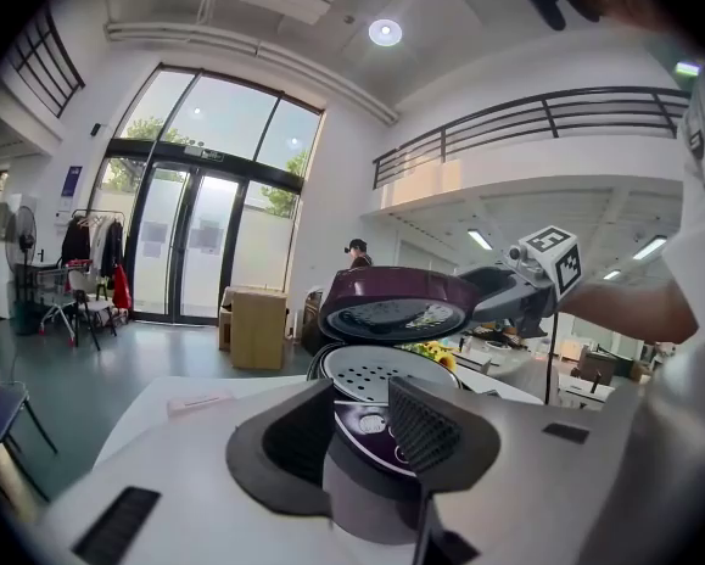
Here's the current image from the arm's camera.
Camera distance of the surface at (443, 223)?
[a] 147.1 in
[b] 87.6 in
[a]
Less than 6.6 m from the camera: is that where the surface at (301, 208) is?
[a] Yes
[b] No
[a]
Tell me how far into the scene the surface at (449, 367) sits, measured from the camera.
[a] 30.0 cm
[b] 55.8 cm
[b]
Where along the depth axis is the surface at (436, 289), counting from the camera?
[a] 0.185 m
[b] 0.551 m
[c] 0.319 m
[a]
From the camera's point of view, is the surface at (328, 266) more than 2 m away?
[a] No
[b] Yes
[b]
